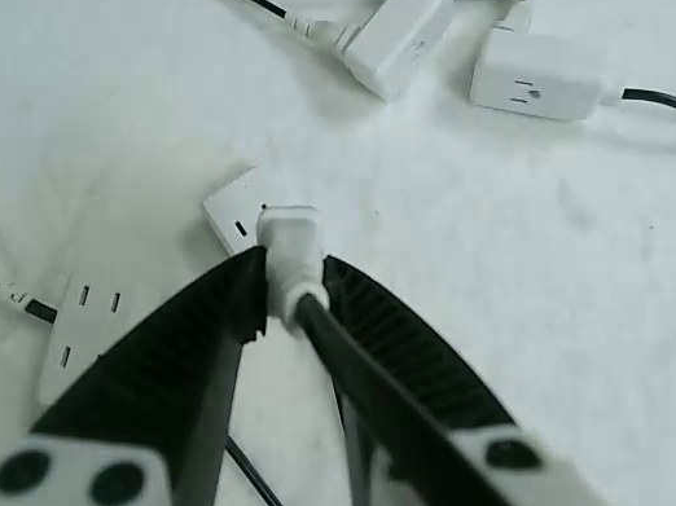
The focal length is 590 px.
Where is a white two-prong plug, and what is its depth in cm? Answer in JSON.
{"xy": [288, 250], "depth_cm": 12.9}
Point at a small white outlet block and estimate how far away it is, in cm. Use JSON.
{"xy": [232, 214], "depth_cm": 22.4}
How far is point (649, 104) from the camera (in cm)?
25.0
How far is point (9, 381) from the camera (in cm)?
22.9
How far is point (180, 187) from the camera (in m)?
0.25
